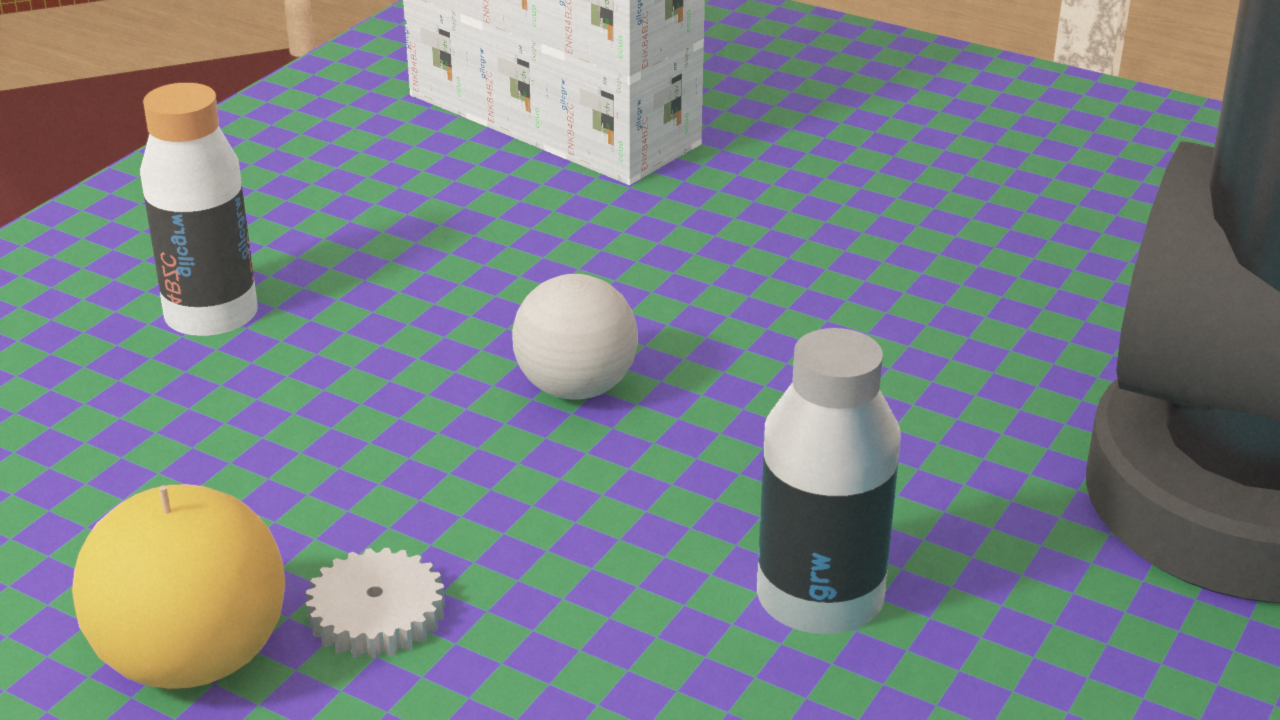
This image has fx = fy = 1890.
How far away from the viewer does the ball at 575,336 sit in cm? 76.9
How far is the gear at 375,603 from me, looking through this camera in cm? 68.1
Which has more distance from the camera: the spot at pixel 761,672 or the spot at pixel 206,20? spot at pixel 206,20
